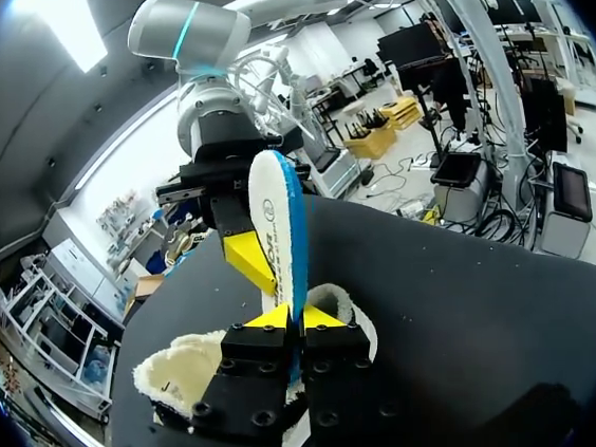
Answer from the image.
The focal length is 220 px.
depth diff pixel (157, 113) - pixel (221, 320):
125.5 in.
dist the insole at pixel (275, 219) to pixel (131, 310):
56.6 in.
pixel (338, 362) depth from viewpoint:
2.7 in.
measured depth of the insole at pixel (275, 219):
4.0 in.
